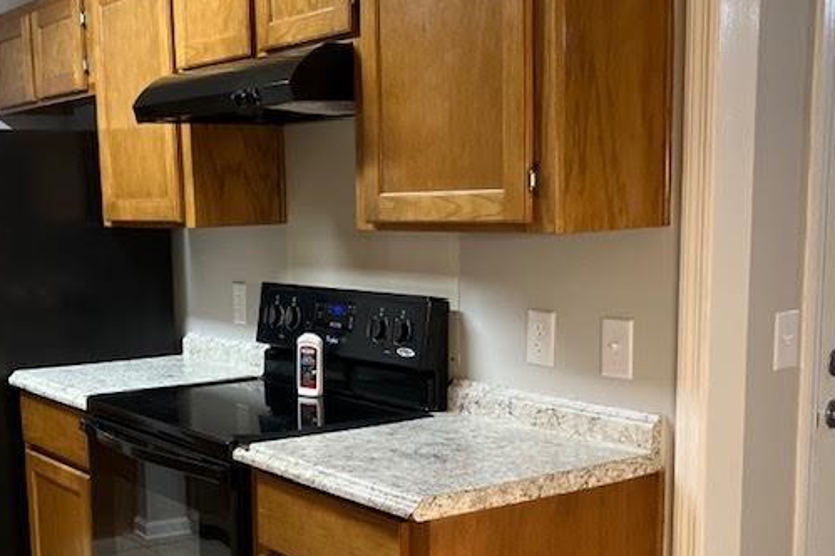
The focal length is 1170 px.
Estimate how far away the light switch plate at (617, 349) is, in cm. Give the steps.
Edges: (617, 318), (616, 379)
Physical size ≈ 12.2 cm
Size in the image = √((617 − 616)² + (379 − 318)²) = 61 px
Depth = focal length × physical size ÷ size in the image = 1170 × 12.2 ÷ 61 = 234.0 cm
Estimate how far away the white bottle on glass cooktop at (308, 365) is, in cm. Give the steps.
Edges: (309, 332), (309, 398)
Physical size ≈ 16.5 cm
Size in the image = 398 − 332 = 66 px
Depth = focal length × physical size ÷ size in the image = 1170 × 16.5 ÷ 66 = 292.5 cm
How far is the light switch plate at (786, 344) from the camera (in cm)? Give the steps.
Edges: (787, 310), (785, 370)
Physical size ≈ 12.2 cm
Size in the image = √((787 − 785)² + (370 − 310)²) = 60 px
Depth = focal length × physical size ÷ size in the image = 1170 × 12.2 ÷ 60 = 237.9 cm
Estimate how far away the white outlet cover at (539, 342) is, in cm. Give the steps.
Edges: (541, 310), (539, 366)
Physical size ≈ 12.1 cm
Size in the image = √((541 − 539)² + (366 − 310)²) = 56 px
Depth = focal length × physical size ÷ size in the image = 1170 × 12.1 ÷ 56 = 252.8 cm
